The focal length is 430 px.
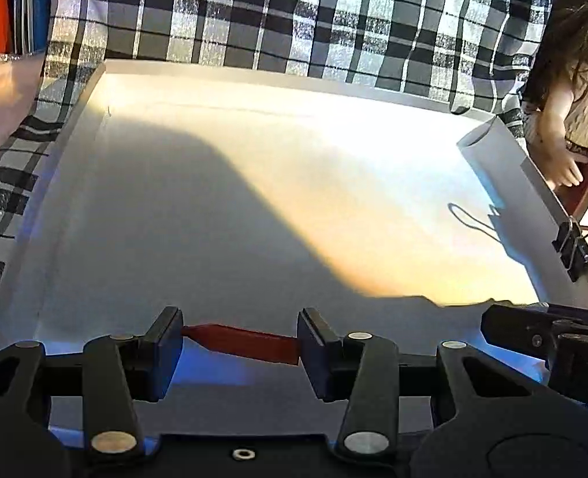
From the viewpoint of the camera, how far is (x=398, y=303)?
215 mm

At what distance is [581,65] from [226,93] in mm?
327

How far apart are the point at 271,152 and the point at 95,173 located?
0.353ft

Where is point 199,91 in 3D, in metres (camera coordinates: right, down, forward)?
(-0.061, -0.097, 0.266)

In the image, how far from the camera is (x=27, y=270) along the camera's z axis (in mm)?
146

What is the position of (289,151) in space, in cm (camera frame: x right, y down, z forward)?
(-0.3, -5.5, 27.0)

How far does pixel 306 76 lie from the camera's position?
0.28 meters

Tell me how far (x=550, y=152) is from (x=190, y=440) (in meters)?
0.38

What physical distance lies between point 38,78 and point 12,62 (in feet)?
0.14

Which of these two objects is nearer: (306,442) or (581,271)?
(306,442)

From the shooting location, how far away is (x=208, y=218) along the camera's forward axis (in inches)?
8.70

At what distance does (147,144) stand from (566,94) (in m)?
0.37

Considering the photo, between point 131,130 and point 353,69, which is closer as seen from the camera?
point 131,130

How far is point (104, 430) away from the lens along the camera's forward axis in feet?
0.20

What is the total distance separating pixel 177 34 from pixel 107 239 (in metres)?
0.16

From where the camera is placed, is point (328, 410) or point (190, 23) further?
point (190, 23)

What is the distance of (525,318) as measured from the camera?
0.536ft

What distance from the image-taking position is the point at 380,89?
0.970ft

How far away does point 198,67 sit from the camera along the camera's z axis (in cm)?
26.2

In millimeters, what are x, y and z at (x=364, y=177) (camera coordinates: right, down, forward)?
(45, -39, 273)

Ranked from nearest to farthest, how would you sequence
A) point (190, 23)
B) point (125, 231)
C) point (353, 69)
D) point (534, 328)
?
point (534, 328), point (125, 231), point (190, 23), point (353, 69)

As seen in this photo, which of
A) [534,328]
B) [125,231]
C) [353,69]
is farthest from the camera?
[353,69]

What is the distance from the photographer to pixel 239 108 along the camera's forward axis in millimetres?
280
